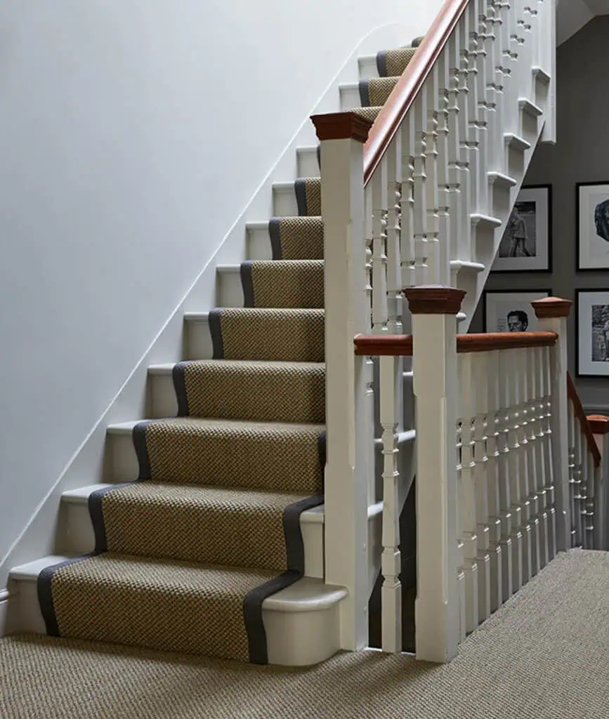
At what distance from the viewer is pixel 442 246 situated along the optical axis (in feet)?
11.7

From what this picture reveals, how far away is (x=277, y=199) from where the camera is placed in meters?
4.43

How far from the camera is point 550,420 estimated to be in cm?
394

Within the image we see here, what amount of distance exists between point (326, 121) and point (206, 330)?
1.29 metres

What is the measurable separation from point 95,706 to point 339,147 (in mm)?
1537

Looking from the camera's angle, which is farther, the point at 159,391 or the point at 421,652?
the point at 159,391

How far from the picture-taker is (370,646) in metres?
3.89

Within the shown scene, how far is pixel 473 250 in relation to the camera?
3988 mm

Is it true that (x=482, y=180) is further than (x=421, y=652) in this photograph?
Yes

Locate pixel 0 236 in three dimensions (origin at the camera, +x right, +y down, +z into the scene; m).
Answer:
(-0.87, -0.35, 2.89)

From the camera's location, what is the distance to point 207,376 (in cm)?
349

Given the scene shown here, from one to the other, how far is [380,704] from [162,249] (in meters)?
1.94

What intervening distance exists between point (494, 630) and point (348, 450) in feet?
2.27

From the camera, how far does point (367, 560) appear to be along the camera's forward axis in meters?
2.83

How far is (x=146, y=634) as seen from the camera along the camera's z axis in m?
2.76

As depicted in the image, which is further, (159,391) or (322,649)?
(159,391)

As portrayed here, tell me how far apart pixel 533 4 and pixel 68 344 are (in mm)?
2784

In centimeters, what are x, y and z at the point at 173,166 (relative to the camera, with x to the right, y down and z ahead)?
(-49, -72, 378)

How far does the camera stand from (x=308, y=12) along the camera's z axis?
4.75 metres

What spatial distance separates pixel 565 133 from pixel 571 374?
149 centimetres

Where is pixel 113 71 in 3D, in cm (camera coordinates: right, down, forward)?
(-64, -97, 342)
